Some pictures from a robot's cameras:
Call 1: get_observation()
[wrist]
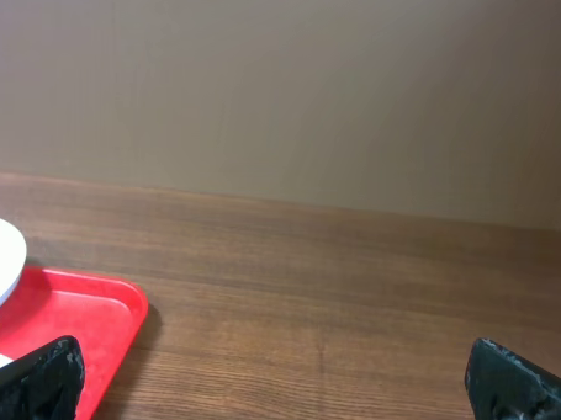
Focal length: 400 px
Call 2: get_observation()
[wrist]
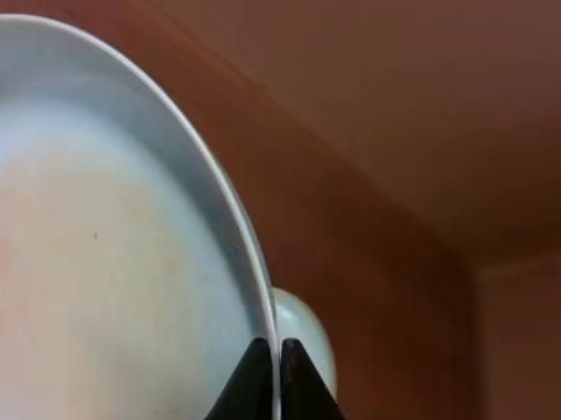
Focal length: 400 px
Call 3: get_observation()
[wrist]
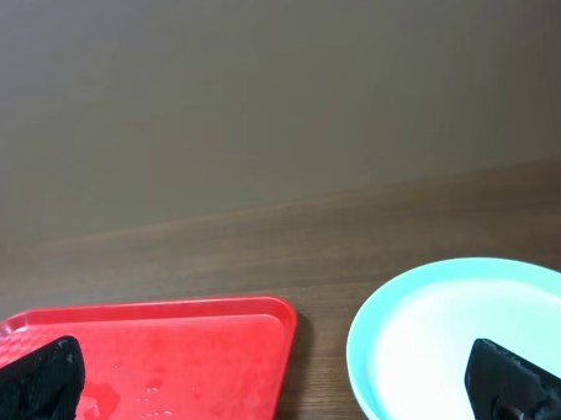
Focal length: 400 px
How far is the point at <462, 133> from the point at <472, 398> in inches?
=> The point at <462, 133> and the point at <472, 398> sit about 20.7 inches from each other.
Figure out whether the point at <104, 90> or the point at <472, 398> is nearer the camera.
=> Looking at the point at <472, 398> and the point at <104, 90>, what sits nearer the lens is the point at <472, 398>.
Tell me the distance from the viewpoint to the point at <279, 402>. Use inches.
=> Measured from the camera, the point at <279, 402> is 11.8 inches away.
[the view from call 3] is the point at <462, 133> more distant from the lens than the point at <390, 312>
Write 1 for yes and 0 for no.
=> 1
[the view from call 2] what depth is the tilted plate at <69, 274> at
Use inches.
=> The depth of the tilted plate at <69, 274> is 4.6 inches.
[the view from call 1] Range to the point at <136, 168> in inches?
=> The picture puts the point at <136, 168> at a depth of 24.0 inches.
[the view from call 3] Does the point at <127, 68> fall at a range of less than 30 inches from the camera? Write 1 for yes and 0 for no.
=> 1
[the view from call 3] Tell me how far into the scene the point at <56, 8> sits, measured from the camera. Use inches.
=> The distance from the camera to the point at <56, 8> comes out to 22.4 inches.
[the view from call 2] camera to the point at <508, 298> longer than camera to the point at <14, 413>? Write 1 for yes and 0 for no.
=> 1
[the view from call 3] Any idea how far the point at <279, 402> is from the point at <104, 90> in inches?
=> The point at <104, 90> lies at a distance from the point at <279, 402> of about 21.0 inches.
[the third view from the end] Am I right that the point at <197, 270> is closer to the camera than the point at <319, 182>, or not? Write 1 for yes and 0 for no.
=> 1
